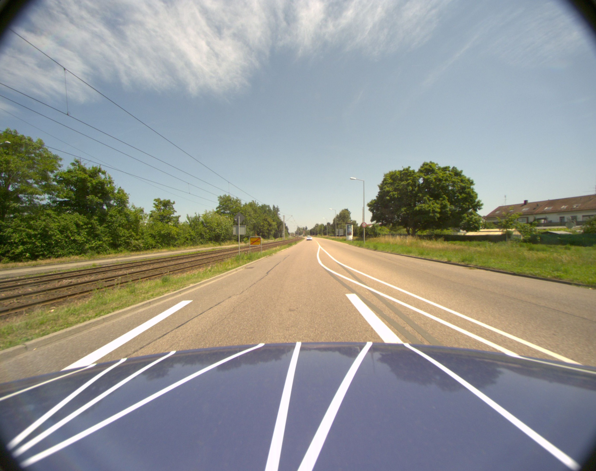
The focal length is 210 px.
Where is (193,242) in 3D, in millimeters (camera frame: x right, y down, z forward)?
(-16793, 674, 33320)

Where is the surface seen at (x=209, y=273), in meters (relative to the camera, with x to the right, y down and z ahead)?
(-4.10, 1.61, 9.58)

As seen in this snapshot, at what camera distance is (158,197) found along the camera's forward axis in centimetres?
2888

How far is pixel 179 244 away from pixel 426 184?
39.6 m

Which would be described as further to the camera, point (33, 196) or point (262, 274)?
point (33, 196)

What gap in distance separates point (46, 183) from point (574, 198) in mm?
91821

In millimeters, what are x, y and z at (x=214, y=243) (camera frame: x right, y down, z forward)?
(-15992, 1020, 39399)

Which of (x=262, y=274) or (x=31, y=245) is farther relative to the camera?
(x=31, y=245)

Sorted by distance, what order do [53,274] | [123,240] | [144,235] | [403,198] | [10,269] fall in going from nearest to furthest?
1. [53,274]
2. [10,269]
3. [123,240]
4. [144,235]
5. [403,198]

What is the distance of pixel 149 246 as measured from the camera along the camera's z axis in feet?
81.0

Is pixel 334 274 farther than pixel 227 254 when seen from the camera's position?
No

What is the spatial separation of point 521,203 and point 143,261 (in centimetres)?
8975

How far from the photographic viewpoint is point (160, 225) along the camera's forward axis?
26.6 meters

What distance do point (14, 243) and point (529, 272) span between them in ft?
92.4

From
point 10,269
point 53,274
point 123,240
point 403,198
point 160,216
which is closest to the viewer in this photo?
point 53,274

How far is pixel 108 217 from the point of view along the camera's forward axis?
19194 mm

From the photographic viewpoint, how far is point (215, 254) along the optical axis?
20.8 m

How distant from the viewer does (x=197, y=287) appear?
697 cm

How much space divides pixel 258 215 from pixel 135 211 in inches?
1582

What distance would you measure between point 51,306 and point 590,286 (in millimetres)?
15232

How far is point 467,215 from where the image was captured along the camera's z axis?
112 ft

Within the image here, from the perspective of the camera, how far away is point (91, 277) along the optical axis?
9.75 metres

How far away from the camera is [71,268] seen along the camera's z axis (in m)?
12.9
